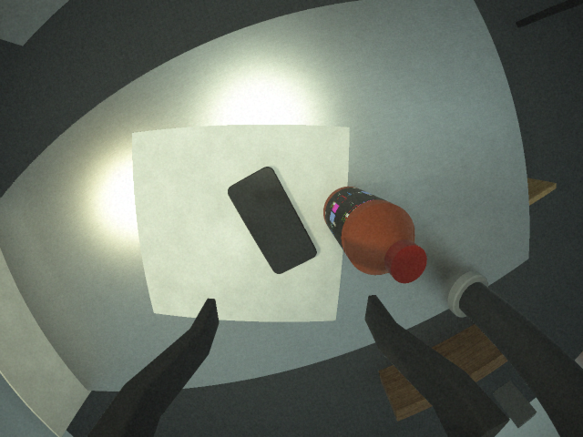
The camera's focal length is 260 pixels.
Q: distance between the bottle seen at [374, 234] and point [126, 230]?
A: 14 inches
B: 6 inches
C: 9 inches

A: 14 inches

Q: distance between point [341, 431] and the phone seen at [272, 220]?
A: 45 inches
B: 91 inches

B: 91 inches

Q: distance between point [390, 15] and point [196, 434]?
A: 112 inches
B: 67 inches

A: 112 inches

Q: distance between point [90, 101] and point [498, 237]?
A: 69 inches
B: 44 inches

A: 69 inches

